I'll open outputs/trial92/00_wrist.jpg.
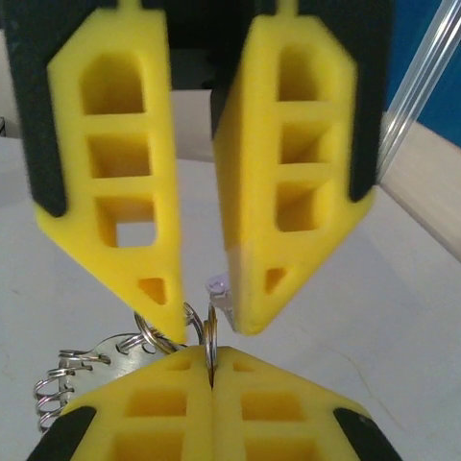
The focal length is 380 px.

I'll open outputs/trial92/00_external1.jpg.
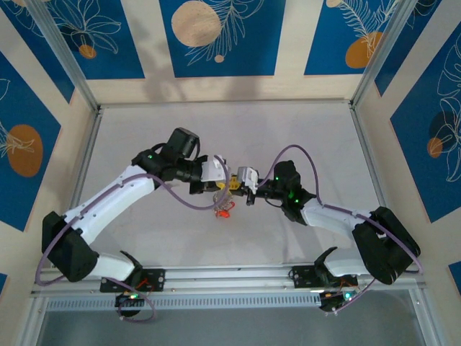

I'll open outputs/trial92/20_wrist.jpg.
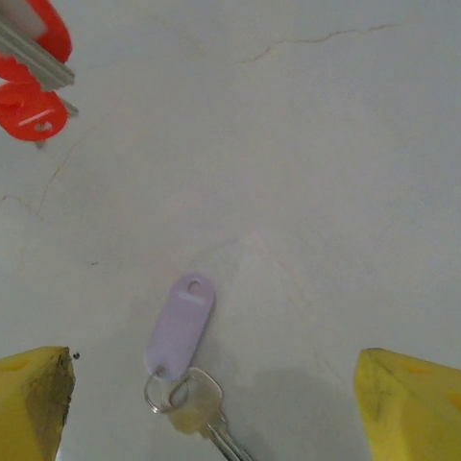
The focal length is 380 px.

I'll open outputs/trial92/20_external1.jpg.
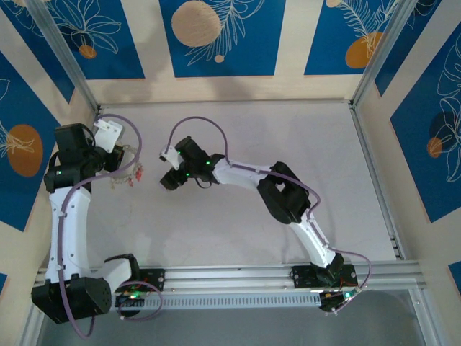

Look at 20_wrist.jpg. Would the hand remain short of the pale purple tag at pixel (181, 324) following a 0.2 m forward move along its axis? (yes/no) no
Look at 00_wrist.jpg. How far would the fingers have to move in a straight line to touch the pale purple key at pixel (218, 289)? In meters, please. approximately 0.301 m
